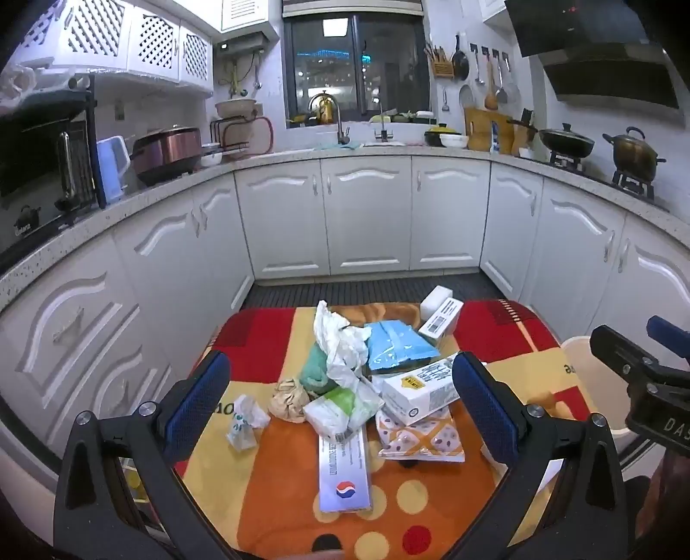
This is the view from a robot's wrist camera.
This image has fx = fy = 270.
(1) Depth reading at the flat Pepsi-logo pack @ (345, 474)?
(A) 35.1cm (B) 19.9cm
Solution: (B) 19.9cm
(2) In three-dimensional space, how far apart are the flat Pepsi-logo pack @ (345, 474) and the patterned packet @ (420, 437)?
(A) 7.9cm (B) 16.5cm (C) 3.7cm (D) 34.6cm
Solution: (A) 7.9cm
(3) which one closer to camera, the crumpled white bag @ (340, 344) or the dark floor @ (345, 293)?
(A) the dark floor (B) the crumpled white bag
Solution: (B) the crumpled white bag
(4) Camera distance of the blue packet @ (395, 349)?
(A) 30.8cm (B) 51.3cm
Solution: (A) 30.8cm
(5) Report the depth value at the small wrapper @ (243, 420).
(A) 13.1cm (B) 41.6cm (C) 74.3cm (D) 23.4cm
Solution: (D) 23.4cm
(6) Which lies at a shorter distance from the camera: the spot at pixel (499, 260) or the brown paper ball @ (290, 398)?
(A) the spot at pixel (499, 260) (B) the brown paper ball @ (290, 398)
Solution: (B) the brown paper ball @ (290, 398)
